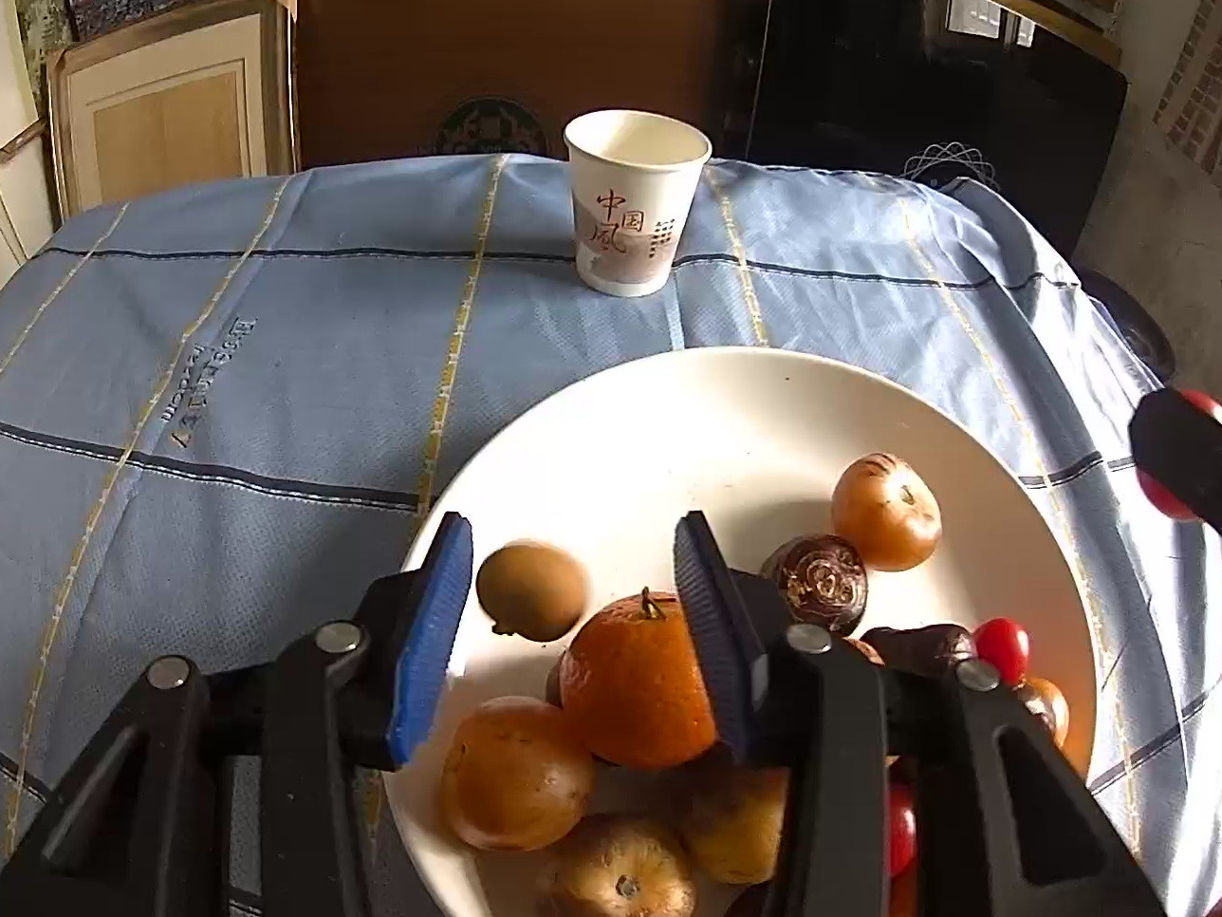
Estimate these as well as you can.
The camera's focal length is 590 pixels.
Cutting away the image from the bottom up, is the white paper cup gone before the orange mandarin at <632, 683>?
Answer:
No
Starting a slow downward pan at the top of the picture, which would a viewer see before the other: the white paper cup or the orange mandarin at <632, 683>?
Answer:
The white paper cup
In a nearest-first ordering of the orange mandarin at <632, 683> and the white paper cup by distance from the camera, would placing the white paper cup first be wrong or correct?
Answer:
Wrong
